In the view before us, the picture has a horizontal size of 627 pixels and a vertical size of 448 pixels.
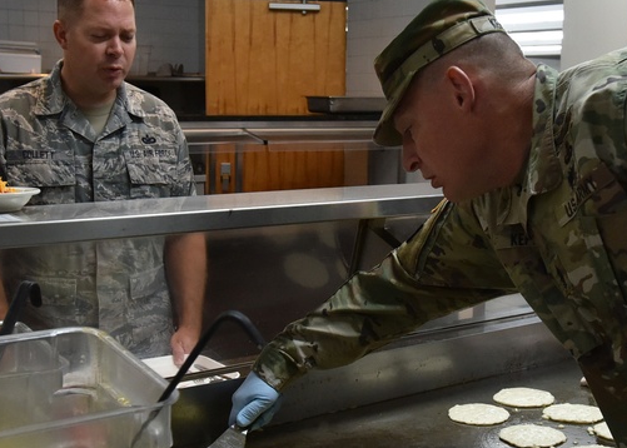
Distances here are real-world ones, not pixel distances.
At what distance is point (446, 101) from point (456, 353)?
0.92 meters

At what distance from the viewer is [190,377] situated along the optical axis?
1.95 metres

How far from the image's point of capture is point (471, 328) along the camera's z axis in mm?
2320

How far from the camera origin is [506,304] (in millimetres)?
2479

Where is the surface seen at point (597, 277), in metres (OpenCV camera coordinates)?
(0.41, 0.08, 1.33)

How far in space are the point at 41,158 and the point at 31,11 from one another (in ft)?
19.0

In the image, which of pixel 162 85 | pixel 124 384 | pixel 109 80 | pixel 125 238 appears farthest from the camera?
pixel 162 85

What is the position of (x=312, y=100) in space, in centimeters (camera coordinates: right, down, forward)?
(0, -76, 599)

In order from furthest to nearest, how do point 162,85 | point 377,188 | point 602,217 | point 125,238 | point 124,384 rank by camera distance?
point 162,85
point 377,188
point 125,238
point 602,217
point 124,384

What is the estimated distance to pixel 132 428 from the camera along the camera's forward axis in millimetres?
810

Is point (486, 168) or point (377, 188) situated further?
point (377, 188)

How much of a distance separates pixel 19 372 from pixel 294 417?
1045mm

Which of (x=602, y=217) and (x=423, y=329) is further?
(x=423, y=329)

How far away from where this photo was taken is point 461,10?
1.46 m

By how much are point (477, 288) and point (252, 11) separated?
5.34m

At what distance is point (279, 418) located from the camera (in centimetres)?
195

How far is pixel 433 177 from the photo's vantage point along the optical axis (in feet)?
5.05

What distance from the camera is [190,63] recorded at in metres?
8.86

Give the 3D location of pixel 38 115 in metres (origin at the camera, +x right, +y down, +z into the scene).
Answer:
(-0.78, -0.31, 2.81)

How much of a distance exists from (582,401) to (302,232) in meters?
0.78

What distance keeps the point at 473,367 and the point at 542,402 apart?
205 millimetres

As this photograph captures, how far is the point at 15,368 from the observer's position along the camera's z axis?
40.3 inches

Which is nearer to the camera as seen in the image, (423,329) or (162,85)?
(423,329)
